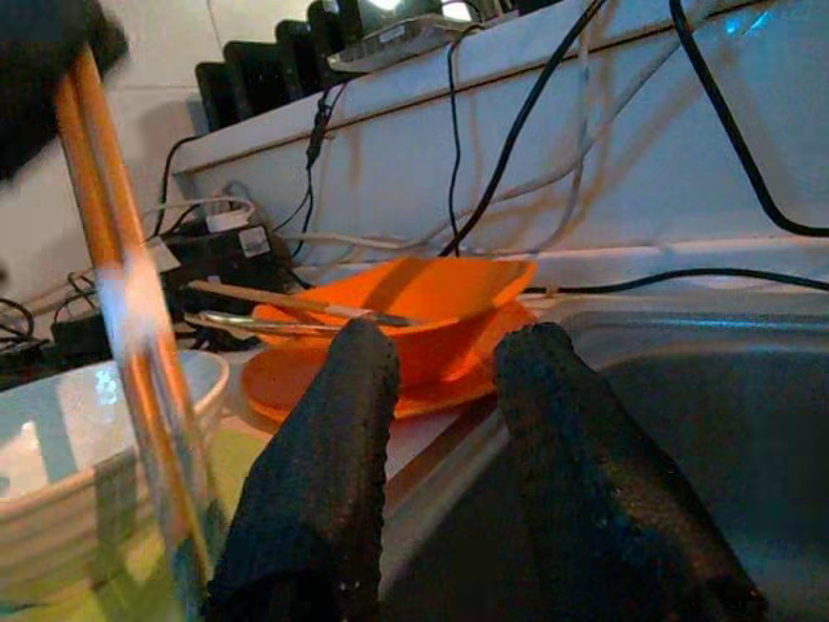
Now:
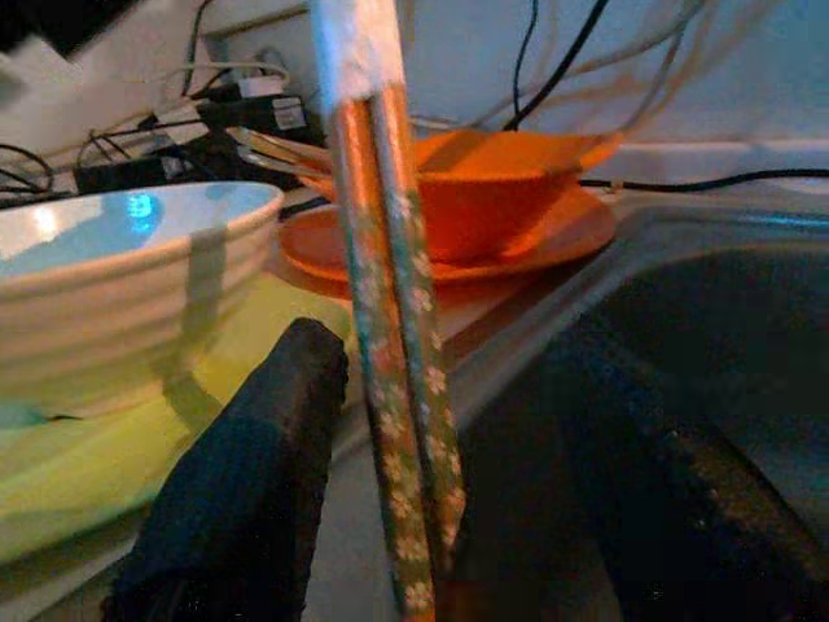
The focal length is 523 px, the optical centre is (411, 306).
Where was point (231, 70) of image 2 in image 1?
[200, 205]
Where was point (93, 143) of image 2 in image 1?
[71, 284]
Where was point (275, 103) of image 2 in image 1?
[241, 234]
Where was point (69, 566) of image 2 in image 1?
out of view
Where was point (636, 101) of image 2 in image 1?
[558, 216]
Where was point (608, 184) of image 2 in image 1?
[544, 290]
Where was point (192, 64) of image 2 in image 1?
[163, 204]
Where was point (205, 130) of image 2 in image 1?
[177, 264]
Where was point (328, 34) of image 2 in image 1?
moved
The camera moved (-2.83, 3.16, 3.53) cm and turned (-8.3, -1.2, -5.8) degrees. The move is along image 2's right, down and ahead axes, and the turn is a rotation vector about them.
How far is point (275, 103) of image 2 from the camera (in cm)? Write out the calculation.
Same point in image 1: (241, 234)
Lens distortion: small
Without the rotation = (241, 234) rotated by (8.3, 1.2, 5.8) degrees = (260, 139)
Disparity in y = 139 − 103 = 36 px
Pixels from centre = 139 − 306 = -167 px
Depth = (focal length × move down − pixels from centre × move ahead) ÷ disparity = (523 × 3.16 − (-167) × 3.53) ÷ 36 = (1652.68 − (-589.51)) ÷ 36 = 2242.19 ÷ 36 = 62.3 cm
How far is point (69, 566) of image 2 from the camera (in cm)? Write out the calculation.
Same point in image 1: out of view, so can't triangulate
Depth by eye ≈ 13.7 cm
